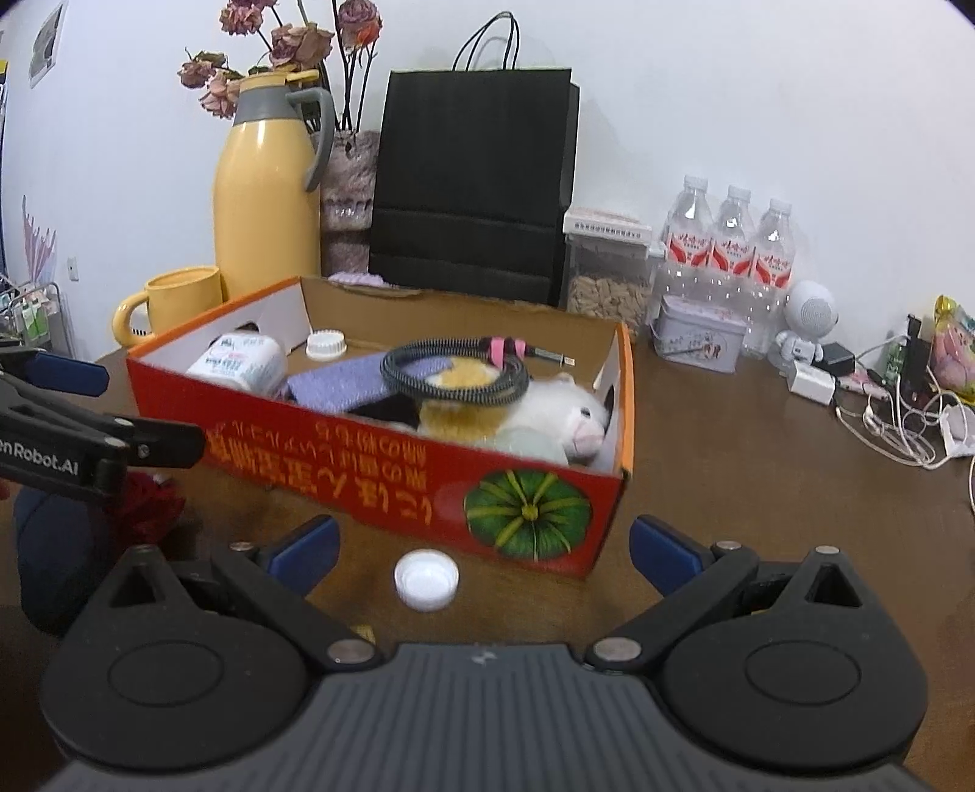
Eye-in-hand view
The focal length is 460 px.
> What's the distance between the wooden table @ (761, 487) and the white bottle cap @ (426, 578)?
approx. 255 millimeters
> Edge to edge, how wide is the white bottle cap @ (426, 578)?
approx. 30 millimeters
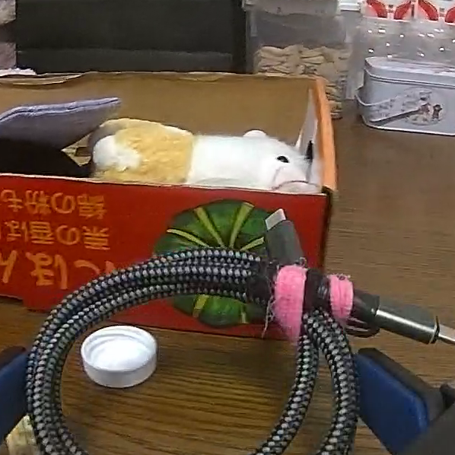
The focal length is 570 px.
> What's the distance between the loose white bottle cap @ (119, 356) and the red box @ (46, 227)?
approx. 63 millimeters
> Edge to edge, how wide is the loose white bottle cap @ (119, 356)?
approx. 31 millimeters
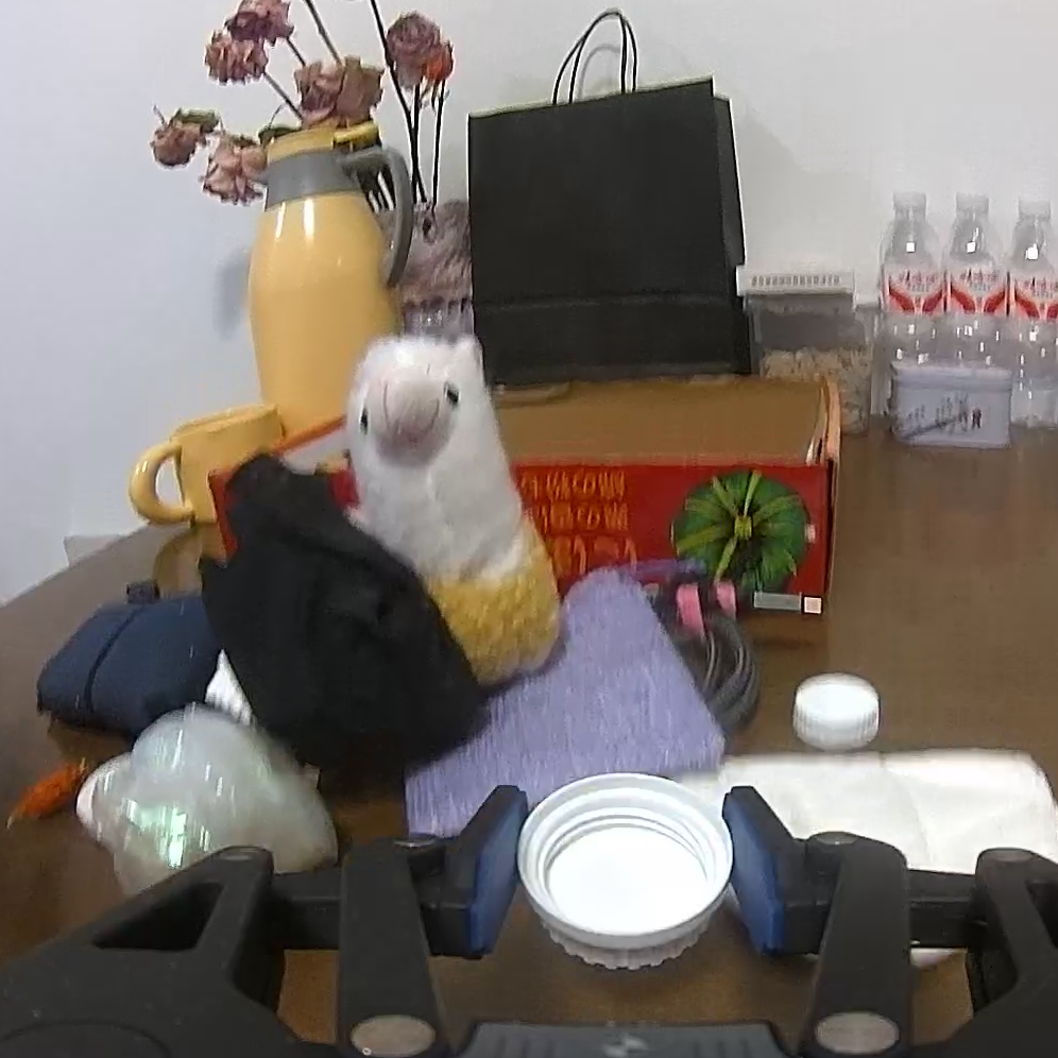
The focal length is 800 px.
> What's the distance between the white cloth @ (950, 794) and the larger white threaded cap @ (625, 877)?
approx. 127 millimeters
> Edge to edge, how wide is the plush alpaca @ (445, 496)?
approx. 49 millimeters
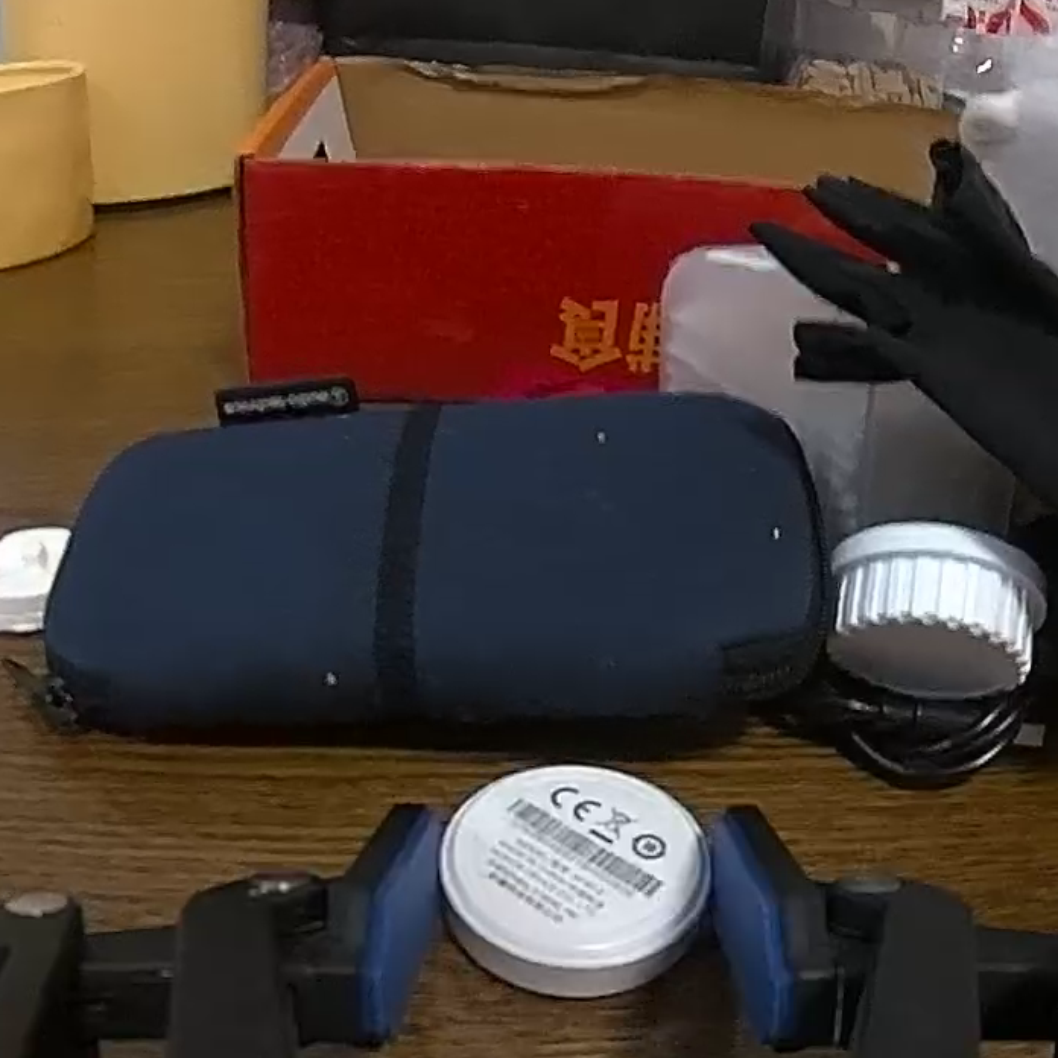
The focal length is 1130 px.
> What's the distance between the printed label @ (576, 880) and the navy blue zipped fabric pouch @ (424, 558)?
approx. 63 millimeters
> Edge to edge, how wide is the printed label @ (576, 880)?
approx. 22 millimeters
